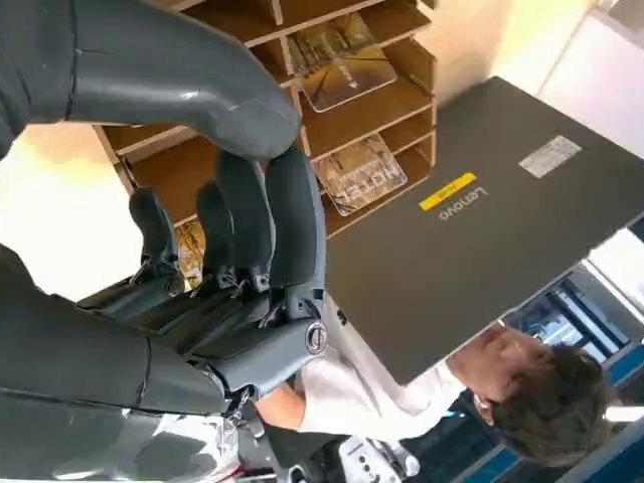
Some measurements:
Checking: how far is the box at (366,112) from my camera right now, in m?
0.289 meters
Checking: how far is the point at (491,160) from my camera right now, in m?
0.511 meters
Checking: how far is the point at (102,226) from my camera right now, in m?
0.361 meters
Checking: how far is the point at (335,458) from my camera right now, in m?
2.000 meters
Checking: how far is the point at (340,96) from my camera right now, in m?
0.237 meters
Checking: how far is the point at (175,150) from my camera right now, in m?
0.279 meters
